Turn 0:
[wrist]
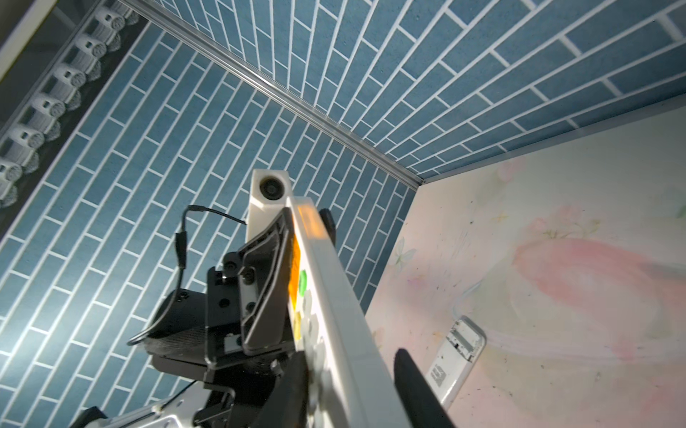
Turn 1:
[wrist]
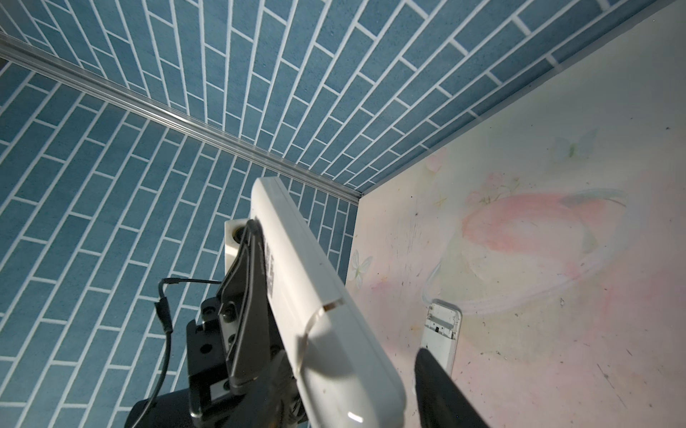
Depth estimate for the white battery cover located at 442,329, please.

~352 mm

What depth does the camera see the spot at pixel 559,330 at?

~248 mm

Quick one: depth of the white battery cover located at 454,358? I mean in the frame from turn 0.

~354 mm

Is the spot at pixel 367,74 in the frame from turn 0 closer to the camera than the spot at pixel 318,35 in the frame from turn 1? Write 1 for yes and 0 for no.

0

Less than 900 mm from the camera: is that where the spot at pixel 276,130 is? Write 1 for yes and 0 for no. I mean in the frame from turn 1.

1

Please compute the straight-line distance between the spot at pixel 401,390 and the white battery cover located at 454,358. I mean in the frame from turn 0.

~340 mm

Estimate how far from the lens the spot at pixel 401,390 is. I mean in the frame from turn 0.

~75 mm

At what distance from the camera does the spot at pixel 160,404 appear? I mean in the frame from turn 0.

~261 mm

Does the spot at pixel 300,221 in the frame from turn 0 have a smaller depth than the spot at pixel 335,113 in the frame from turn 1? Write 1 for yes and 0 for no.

1

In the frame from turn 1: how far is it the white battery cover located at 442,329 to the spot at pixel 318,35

~458 mm

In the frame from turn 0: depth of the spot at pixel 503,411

~284 mm

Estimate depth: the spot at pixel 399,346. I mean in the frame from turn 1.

~434 mm

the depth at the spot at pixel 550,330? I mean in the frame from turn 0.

~276 mm

